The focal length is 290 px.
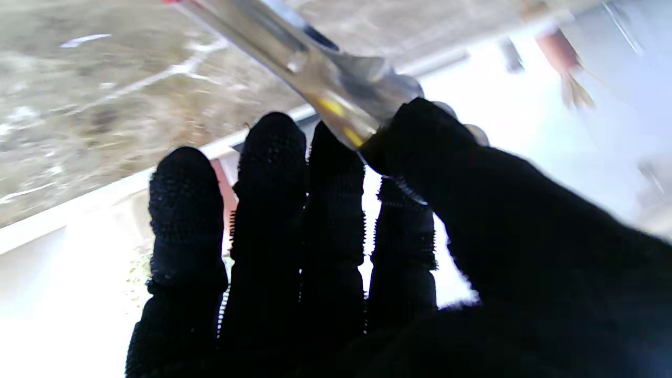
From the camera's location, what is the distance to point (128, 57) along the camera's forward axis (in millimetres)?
221

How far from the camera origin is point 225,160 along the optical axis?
52.3 cm

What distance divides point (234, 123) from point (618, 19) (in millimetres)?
845

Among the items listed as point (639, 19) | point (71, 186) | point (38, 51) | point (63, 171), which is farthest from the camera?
point (639, 19)

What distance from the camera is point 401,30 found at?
35.1cm

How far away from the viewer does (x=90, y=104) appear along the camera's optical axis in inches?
9.93

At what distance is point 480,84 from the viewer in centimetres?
57.9

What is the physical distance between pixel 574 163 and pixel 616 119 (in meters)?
0.136

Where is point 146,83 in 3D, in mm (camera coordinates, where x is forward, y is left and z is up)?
(257, 162, 94)

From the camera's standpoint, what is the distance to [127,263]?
1.469ft

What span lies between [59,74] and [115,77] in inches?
1.42

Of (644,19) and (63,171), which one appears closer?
(63,171)

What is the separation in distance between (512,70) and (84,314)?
87.8 cm

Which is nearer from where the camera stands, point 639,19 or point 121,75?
point 121,75

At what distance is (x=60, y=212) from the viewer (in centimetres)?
42.4

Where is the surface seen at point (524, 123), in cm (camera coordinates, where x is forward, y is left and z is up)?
(55.9, -38.9, 12.6)

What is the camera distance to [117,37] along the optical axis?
199mm

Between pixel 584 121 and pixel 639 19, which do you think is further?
pixel 639 19

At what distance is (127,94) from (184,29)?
0.302 ft

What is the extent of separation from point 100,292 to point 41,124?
0.992 ft

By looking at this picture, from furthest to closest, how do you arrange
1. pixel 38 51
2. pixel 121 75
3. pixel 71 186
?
pixel 71 186
pixel 121 75
pixel 38 51

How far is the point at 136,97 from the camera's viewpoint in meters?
0.270

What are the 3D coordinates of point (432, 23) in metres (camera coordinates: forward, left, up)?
(0.366, -0.136, 0.210)
